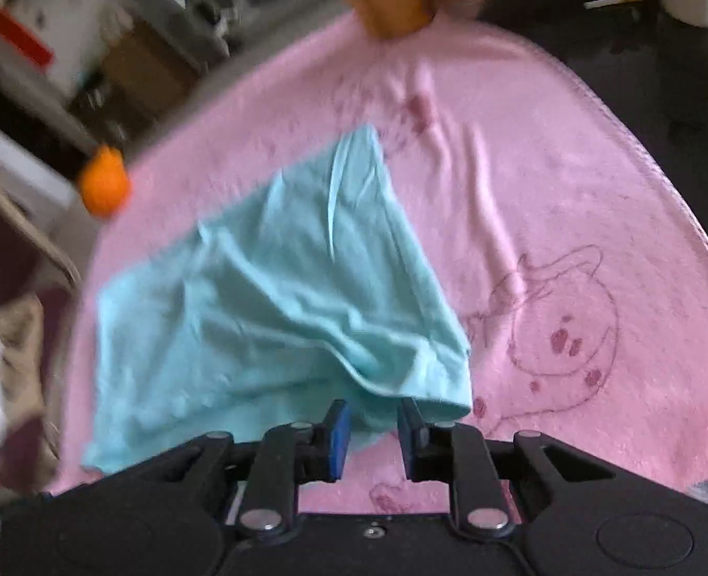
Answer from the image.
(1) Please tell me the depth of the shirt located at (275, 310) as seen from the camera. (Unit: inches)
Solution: 10.6
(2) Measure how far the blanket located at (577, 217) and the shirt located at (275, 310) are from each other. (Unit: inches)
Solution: 8.2
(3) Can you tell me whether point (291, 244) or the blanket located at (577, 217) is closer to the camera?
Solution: blanket located at (577, 217)
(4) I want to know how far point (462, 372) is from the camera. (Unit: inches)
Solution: 7.4
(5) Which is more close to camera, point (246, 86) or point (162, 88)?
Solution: point (246, 86)
